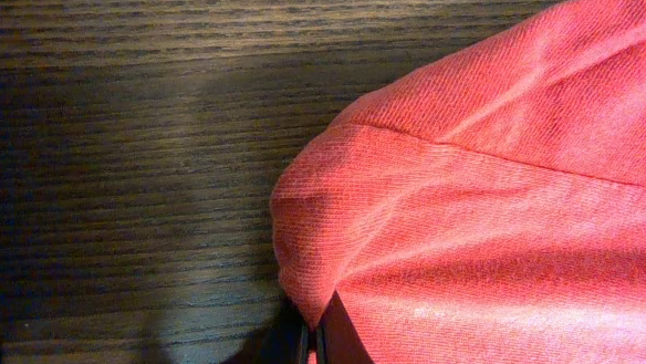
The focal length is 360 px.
In this image, the depth of the red fabric at (405, 231) is roughly 4 inches.
In this image, the depth of the spot at (480, 2) is roughly 4 inches.
In this image, the depth of the spot at (398, 81) is roughly 4 inches.
In this image, the depth of the spot at (90, 318) is roughly 4 inches.
In this image, the depth of the spot at (615, 49) is roughly 4 inches.
